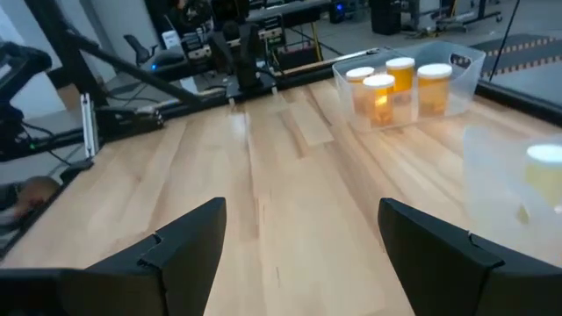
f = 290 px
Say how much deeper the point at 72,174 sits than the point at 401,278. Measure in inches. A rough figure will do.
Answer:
Approximately 18 inches
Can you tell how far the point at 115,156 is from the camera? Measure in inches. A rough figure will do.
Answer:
Approximately 23 inches
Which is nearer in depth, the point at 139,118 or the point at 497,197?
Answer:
The point at 497,197
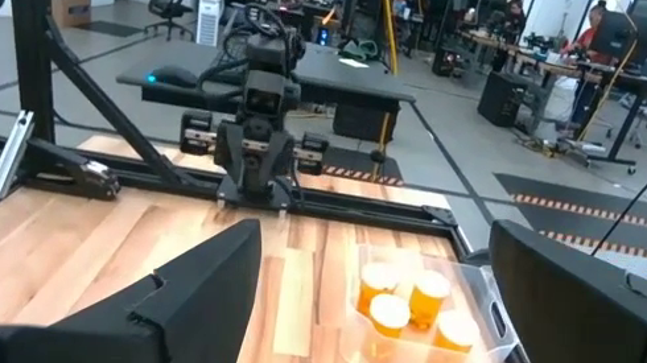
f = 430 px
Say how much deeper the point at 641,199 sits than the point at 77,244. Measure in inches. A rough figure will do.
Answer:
Approximately 114 inches
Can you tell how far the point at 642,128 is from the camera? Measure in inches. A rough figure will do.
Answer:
Approximately 212 inches
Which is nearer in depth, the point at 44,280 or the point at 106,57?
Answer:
The point at 44,280
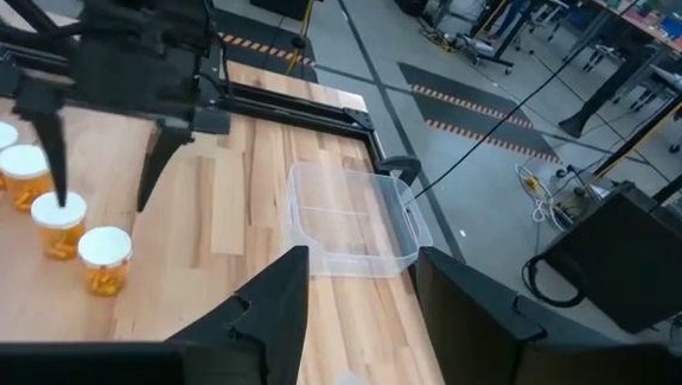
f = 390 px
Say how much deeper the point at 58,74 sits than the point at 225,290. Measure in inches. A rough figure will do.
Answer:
Approximately 5 inches
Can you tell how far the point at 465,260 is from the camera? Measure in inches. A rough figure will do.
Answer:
Approximately 79 inches
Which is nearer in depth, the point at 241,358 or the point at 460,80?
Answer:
The point at 241,358
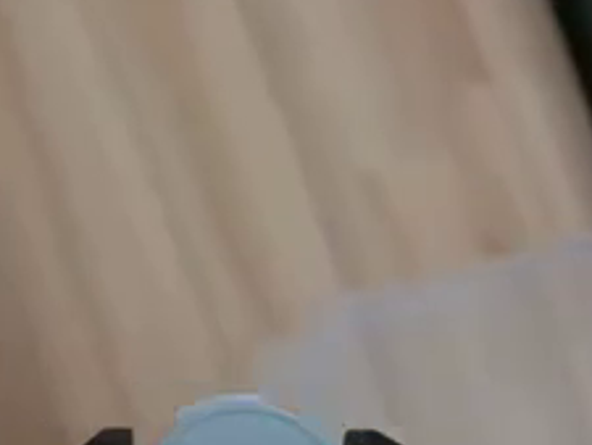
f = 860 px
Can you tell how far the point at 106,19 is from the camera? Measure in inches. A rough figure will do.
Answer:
Approximately 12 inches
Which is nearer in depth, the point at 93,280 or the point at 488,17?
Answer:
The point at 93,280
